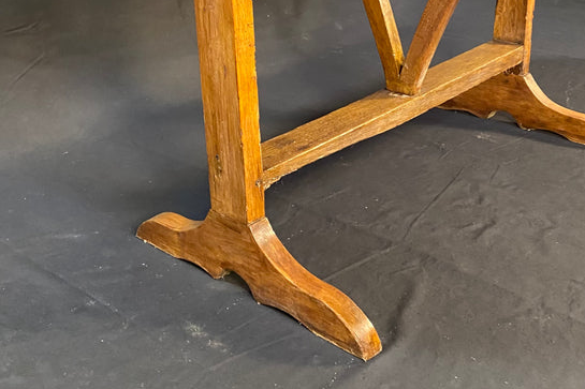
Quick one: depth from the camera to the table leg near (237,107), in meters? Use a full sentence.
In camera coordinates, the table leg near (237,107) has a depth of 1.971 meters.
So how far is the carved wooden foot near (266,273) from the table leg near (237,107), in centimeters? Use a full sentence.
The carved wooden foot near (266,273) and the table leg near (237,107) sit about 29.2 centimeters from each other.
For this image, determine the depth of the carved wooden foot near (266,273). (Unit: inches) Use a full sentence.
In camera coordinates, the carved wooden foot near (266,273) has a depth of 79.7 inches.
